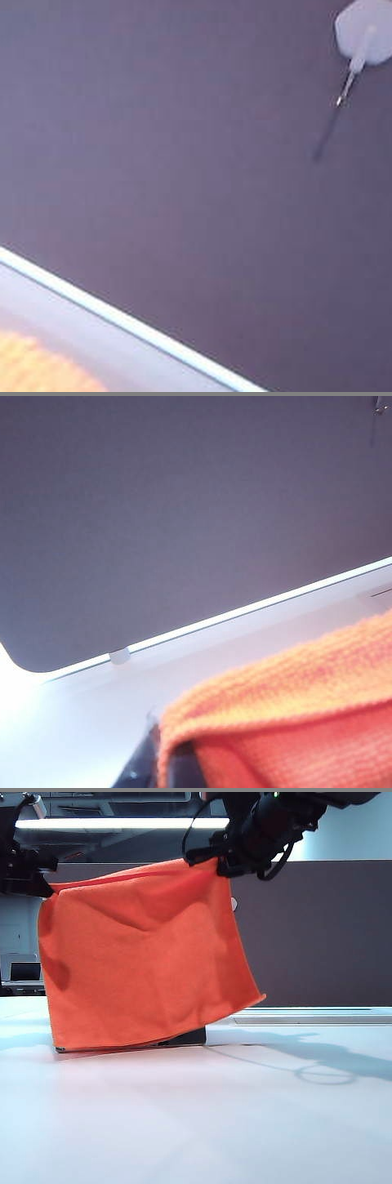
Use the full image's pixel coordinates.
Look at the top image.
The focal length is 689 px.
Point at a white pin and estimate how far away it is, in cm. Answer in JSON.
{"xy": [370, 28], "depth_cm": 31.0}
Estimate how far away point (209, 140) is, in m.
0.366
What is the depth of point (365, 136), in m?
0.332
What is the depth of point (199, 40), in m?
0.346
